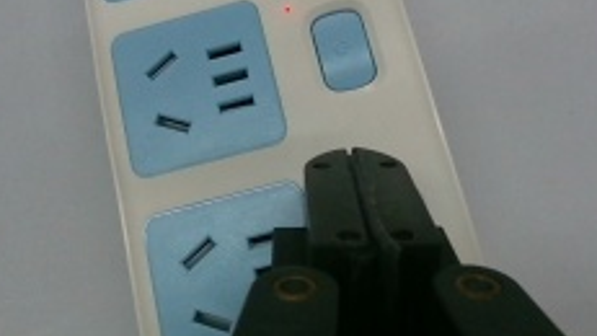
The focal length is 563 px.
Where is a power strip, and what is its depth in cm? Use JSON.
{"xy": [256, 91], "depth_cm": 12.0}
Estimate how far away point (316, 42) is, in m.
0.122
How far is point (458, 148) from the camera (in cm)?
14.3
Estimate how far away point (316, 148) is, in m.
0.117
